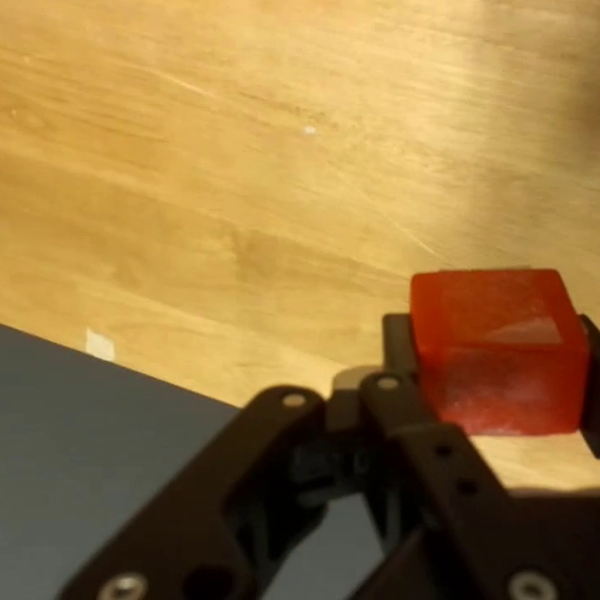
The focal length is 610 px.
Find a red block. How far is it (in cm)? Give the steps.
Position in the image: (498, 351)
Edge pixels: (416, 352), (589, 352)
Span in pixels = 589 - 416 = 173 px
Actual span ≈ 4.0 cm
Distance from the camera = focal length · actual span / span in pixels = 610 · 4.0 / 173 = 14.1 cm
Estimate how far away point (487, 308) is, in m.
0.148
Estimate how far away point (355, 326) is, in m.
0.367
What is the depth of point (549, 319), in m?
0.145
